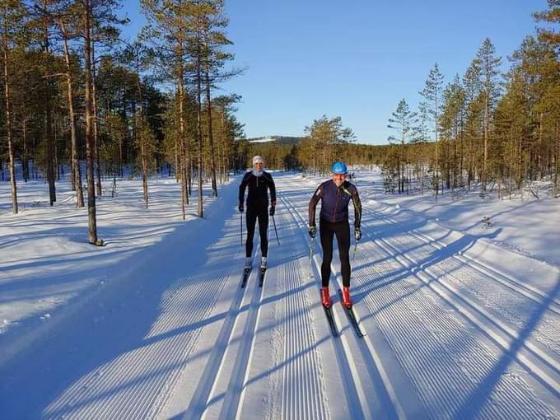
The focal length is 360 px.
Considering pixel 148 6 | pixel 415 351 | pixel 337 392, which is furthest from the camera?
pixel 148 6

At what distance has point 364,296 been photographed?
19.7 ft

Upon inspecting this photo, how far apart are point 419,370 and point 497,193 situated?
2678 centimetres

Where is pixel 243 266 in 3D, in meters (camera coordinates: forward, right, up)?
(7.94, -0.80, -1.24)

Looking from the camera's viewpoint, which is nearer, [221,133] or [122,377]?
[122,377]

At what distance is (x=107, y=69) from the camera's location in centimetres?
1573

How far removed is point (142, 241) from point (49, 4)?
791cm

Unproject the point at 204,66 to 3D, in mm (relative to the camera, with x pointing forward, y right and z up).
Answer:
(19250, -4012, 7651)

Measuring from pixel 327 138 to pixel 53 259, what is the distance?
211 feet

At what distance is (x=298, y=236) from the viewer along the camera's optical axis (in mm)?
11219

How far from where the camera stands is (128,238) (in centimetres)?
998

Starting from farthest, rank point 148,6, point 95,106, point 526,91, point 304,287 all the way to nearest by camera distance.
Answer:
1. point 526,91
2. point 95,106
3. point 148,6
4. point 304,287

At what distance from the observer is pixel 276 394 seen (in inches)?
132

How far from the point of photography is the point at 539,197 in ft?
71.5

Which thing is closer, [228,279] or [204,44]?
[228,279]

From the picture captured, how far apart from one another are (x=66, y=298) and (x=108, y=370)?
188cm

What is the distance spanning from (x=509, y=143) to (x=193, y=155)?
1136 inches

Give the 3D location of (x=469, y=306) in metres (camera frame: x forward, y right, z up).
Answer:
(5.47, 2.87, -1.46)

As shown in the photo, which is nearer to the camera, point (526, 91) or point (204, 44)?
point (204, 44)

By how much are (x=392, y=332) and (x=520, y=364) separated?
1382mm

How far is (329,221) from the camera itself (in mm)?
5781

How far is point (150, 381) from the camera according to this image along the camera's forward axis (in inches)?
141

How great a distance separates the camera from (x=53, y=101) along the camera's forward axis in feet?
86.8
